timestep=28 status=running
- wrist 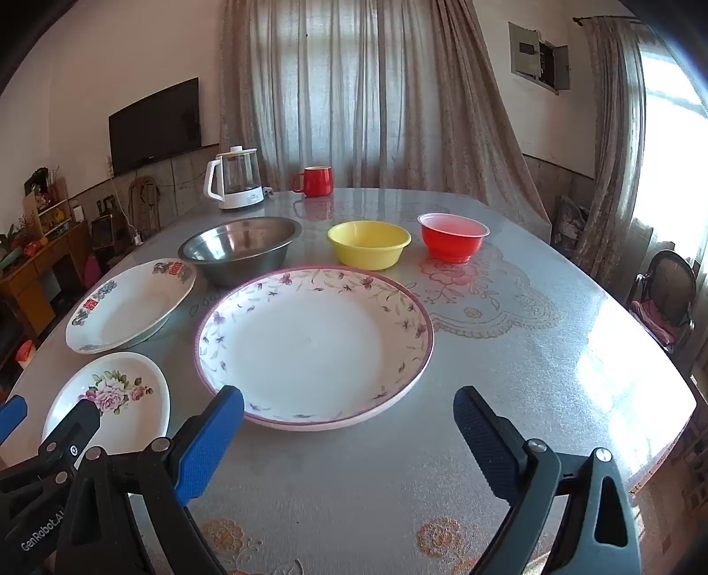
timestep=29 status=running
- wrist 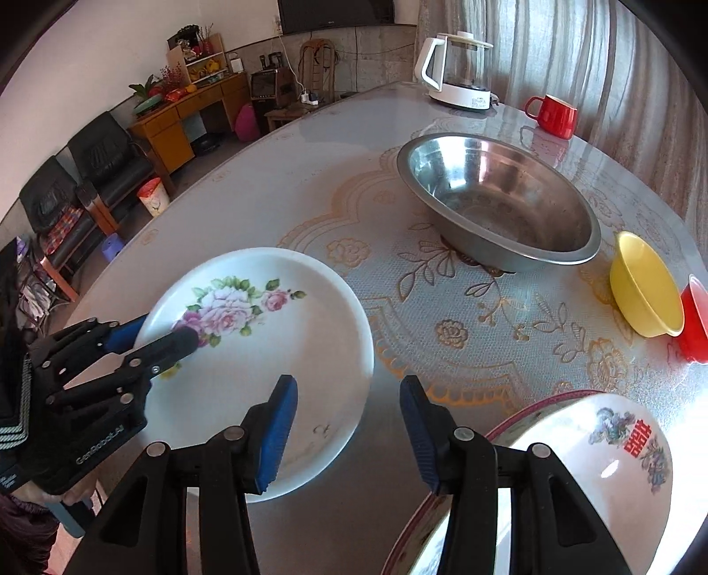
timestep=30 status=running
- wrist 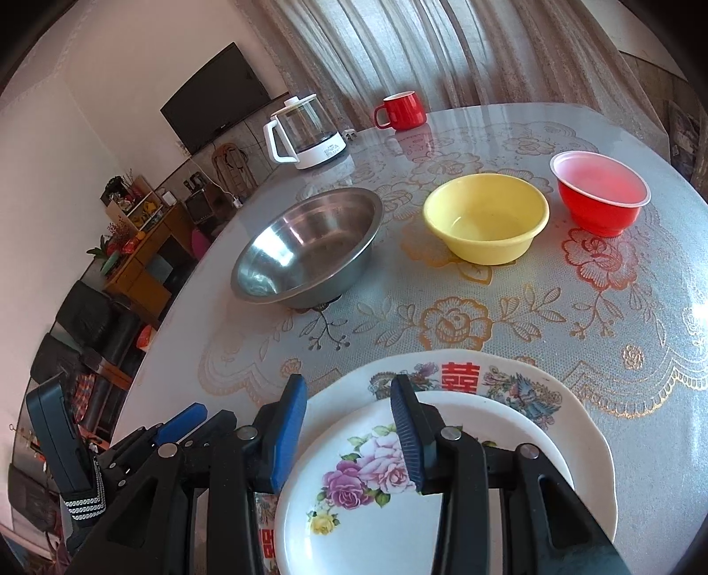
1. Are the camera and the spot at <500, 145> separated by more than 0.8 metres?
nope
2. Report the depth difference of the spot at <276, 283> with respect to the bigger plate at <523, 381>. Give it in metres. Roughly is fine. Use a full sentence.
Along the optical axis, the spot at <276, 283> lies beyond the bigger plate at <523, 381> by 0.19 metres.
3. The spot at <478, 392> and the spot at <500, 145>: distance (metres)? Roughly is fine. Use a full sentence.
The straight-line distance between the spot at <478, 392> and the spot at <500, 145> is 0.42 metres.
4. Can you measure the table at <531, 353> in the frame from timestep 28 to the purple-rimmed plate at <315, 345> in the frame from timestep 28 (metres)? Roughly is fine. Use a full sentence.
The distance separating the table at <531, 353> in the frame from timestep 28 and the purple-rimmed plate at <315, 345> in the frame from timestep 28 is roughly 0.21 metres.
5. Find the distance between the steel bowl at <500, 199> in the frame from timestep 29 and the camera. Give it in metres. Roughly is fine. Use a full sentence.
The steel bowl at <500, 199> in the frame from timestep 29 appears at a camera distance of 0.22 metres.
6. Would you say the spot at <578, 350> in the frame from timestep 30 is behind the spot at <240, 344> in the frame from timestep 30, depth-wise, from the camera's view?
nope
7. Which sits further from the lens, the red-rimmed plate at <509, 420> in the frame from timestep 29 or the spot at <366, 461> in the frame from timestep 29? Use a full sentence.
Ranking the spot at <366, 461> in the frame from timestep 29 and the red-rimmed plate at <509, 420> in the frame from timestep 29 by depth, the farther comes out as the spot at <366, 461> in the frame from timestep 29.
